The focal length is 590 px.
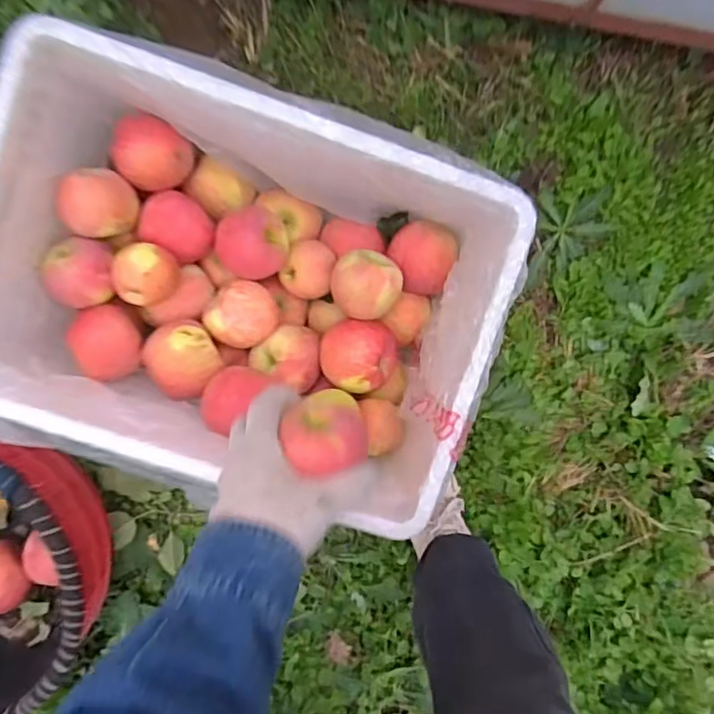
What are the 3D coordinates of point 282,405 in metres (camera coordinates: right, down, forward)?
(-0.056, 0.037, 0.449)

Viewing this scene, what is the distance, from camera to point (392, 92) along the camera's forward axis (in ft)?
2.569

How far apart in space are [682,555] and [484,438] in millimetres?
328

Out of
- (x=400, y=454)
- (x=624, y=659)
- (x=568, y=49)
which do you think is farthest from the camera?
(x=624, y=659)

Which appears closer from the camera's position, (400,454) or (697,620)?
(400,454)

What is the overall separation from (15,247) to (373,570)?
0.614 m

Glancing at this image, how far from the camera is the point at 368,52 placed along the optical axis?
782mm

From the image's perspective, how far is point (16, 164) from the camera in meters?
0.554

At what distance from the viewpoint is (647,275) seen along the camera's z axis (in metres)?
0.831

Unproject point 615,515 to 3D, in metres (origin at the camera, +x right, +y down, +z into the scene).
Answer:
(0.374, 0.229, 0.854)

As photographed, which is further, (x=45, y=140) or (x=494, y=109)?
(x=494, y=109)

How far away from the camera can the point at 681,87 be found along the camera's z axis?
0.777 metres

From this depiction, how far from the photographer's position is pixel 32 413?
55.3 cm

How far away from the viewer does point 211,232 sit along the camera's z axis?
660 mm

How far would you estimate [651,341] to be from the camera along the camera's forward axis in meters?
0.838

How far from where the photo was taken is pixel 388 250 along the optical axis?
71.5 cm

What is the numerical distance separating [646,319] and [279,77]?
60.0cm

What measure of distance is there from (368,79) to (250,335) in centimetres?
38.1

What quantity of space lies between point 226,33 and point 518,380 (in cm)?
61.0

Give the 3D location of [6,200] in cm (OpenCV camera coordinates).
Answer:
(-33.1, -14.8, 55.7)

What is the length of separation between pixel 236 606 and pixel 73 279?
441mm

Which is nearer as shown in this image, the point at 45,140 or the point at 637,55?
the point at 45,140

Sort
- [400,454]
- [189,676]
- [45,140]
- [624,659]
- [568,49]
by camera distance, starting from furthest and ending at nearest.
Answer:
[624,659] > [568,49] > [400,454] > [45,140] > [189,676]
